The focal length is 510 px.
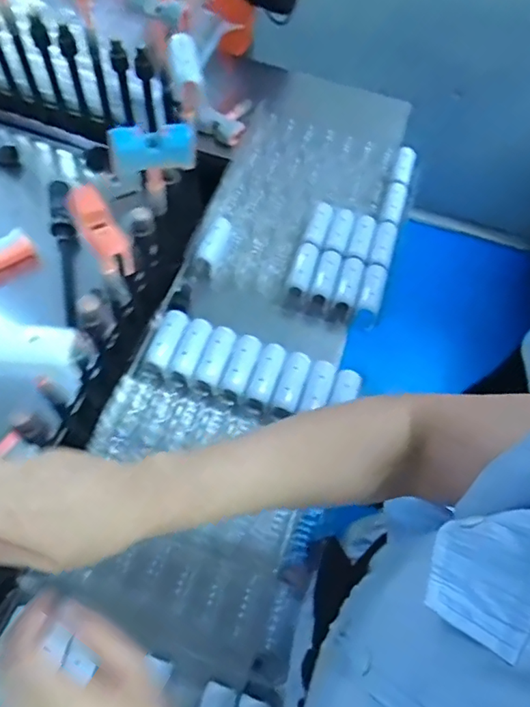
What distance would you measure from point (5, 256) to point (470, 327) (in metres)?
1.63

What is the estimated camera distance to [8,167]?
79.3 cm

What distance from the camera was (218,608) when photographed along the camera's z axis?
49.3cm

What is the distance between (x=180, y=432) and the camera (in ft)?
1.95

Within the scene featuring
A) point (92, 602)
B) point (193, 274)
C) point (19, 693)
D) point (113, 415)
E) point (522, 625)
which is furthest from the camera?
point (193, 274)

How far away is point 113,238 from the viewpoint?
1.373ft

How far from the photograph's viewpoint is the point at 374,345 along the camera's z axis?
68.58 inches

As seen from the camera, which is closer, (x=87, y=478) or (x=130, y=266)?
(x=87, y=478)

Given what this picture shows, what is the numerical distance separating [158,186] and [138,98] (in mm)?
288

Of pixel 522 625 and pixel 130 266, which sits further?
pixel 130 266

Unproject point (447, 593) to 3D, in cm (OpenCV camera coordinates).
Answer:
(8.7, 11.4, 24.5)

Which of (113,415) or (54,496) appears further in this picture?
(113,415)

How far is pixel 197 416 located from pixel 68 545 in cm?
29.9

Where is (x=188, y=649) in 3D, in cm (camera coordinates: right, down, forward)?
(-7.1, 27.1, 47.1)

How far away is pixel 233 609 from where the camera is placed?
495 millimetres

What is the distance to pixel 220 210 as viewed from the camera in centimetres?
73.1

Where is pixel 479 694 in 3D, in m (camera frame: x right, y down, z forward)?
(0.093, 0.147, 0.222)

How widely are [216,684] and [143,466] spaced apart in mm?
257

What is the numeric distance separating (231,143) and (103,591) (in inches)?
26.27

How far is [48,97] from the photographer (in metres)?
0.78

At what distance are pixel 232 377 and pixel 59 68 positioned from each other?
0.54m

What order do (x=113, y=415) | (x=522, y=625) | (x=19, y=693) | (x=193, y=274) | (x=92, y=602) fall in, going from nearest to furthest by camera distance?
1. (x=522, y=625)
2. (x=19, y=693)
3. (x=92, y=602)
4. (x=113, y=415)
5. (x=193, y=274)

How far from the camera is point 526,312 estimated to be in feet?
5.99
